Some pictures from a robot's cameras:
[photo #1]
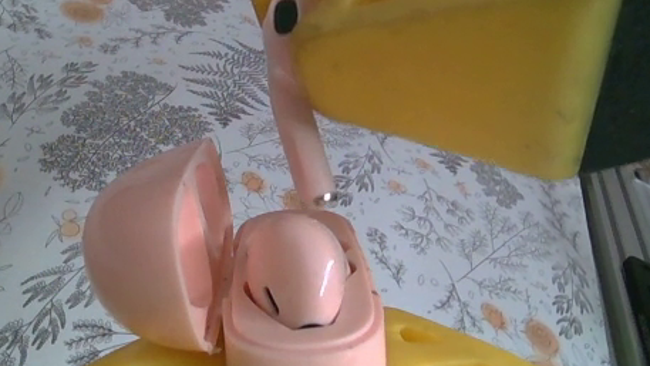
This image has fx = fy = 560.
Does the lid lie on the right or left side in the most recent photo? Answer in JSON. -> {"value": "left"}
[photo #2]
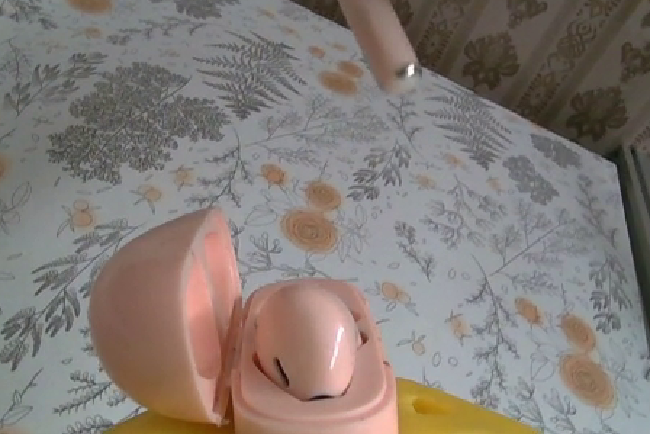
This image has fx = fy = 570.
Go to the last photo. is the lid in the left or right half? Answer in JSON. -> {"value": "left"}
